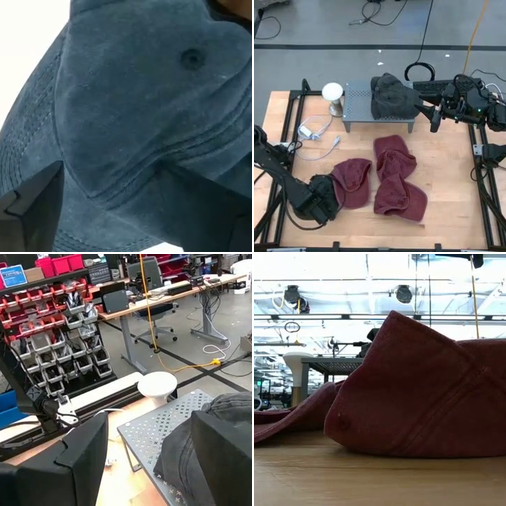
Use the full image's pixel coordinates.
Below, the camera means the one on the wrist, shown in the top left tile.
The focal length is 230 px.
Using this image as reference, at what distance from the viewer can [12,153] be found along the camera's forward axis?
0.388ft

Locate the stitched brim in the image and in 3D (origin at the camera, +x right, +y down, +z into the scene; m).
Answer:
(24, 146), at (-0.054, 0.011, 0.115)

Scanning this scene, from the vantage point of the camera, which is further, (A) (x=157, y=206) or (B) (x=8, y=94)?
(B) (x=8, y=94)

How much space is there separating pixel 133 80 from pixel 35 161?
0.067 meters

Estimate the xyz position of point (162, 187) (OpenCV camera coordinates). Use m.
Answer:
(0.016, 0.027, 0.103)

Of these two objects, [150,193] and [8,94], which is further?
[8,94]

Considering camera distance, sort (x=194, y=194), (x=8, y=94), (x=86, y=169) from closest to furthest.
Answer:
(x=194, y=194) → (x=86, y=169) → (x=8, y=94)

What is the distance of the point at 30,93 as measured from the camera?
0.354ft

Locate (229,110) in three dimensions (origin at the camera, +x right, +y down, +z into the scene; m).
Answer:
(0.040, -0.006, 0.096)

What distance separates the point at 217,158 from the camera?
10.0 centimetres

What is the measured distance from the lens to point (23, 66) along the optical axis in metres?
0.146

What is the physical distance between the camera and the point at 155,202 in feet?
0.348

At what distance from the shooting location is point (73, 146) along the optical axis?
0.101 metres

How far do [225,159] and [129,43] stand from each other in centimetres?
6.2

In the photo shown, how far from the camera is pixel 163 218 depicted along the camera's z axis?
0.351ft

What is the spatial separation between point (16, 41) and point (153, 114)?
0.352 feet

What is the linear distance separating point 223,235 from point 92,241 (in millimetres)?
89

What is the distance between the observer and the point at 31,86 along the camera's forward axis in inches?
4.26
